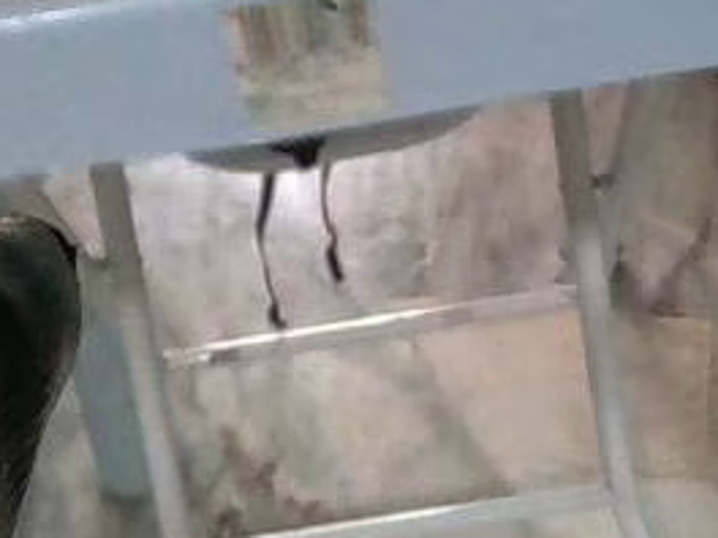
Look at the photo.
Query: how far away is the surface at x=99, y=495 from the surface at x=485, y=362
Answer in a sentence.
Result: The surface at x=99, y=495 lies at a distance from the surface at x=485, y=362 of about 15.6in.
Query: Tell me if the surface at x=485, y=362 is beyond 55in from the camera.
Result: nope
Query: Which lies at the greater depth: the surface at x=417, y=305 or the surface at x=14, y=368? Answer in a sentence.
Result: Checking the surface at x=417, y=305 against the surface at x=14, y=368, the farther from the camera turns out to be the surface at x=417, y=305.
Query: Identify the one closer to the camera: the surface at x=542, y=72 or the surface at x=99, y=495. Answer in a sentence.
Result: Comparing how far the surface at x=542, y=72 and the surface at x=99, y=495 are from the camera, the nearer is the surface at x=542, y=72.
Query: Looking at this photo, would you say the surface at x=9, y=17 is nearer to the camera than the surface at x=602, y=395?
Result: yep
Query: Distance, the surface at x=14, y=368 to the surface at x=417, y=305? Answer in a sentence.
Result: The surface at x=14, y=368 and the surface at x=417, y=305 are 43.5in apart.
